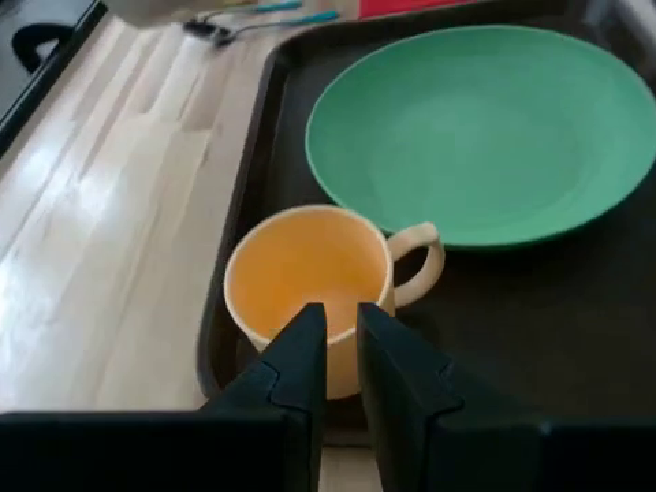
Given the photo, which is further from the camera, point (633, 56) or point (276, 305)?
point (633, 56)

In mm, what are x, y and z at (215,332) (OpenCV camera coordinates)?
(-78, 60, 301)

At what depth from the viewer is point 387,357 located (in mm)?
80

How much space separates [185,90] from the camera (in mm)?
535

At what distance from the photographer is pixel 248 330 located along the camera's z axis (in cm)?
21.7

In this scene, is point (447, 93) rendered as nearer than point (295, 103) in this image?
Yes

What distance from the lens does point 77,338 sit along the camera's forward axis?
0.338 metres

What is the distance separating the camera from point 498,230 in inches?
12.75

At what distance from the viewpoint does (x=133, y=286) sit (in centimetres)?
36.1

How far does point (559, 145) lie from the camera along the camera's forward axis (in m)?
0.366

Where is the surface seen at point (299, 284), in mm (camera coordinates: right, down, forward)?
(-18, 25, 280)

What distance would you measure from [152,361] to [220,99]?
320mm

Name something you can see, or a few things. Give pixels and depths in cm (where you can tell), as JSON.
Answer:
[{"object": "plate", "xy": [487, 130], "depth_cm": 39.4}, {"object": "cup", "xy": [312, 294]}]

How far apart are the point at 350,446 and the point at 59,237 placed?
0.339 metres

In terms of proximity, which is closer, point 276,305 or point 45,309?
point 276,305

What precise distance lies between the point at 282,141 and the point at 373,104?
95 millimetres

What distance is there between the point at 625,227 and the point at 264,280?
256 mm

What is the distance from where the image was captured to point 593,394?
10.13 inches
